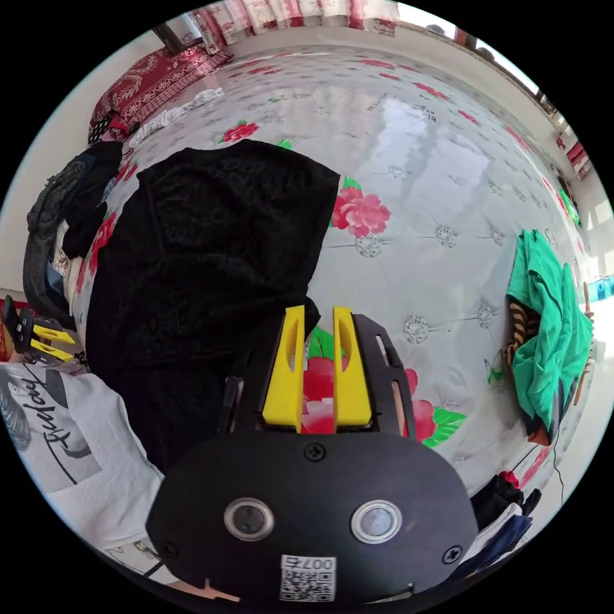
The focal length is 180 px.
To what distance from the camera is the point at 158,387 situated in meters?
0.185

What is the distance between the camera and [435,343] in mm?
168

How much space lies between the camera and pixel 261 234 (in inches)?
7.49

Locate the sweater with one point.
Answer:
[211, 256]

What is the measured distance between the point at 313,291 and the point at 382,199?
0.490 ft

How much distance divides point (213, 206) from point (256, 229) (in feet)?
0.290

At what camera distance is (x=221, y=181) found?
20.1cm

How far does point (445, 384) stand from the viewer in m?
0.162

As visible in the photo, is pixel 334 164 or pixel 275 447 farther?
pixel 334 164

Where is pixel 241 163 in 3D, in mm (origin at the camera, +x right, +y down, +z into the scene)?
(-102, -229, 203)

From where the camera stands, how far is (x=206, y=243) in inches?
7.83

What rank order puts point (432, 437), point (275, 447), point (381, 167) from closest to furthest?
point (275, 447) < point (432, 437) < point (381, 167)

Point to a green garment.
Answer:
(549, 319)

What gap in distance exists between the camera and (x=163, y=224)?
0.212m

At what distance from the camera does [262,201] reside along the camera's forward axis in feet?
0.635

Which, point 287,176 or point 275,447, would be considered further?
point 287,176

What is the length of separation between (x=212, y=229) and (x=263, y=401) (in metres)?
0.227

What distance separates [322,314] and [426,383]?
0.472 feet

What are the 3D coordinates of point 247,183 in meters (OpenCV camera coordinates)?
(-0.084, -0.180, 0.199)
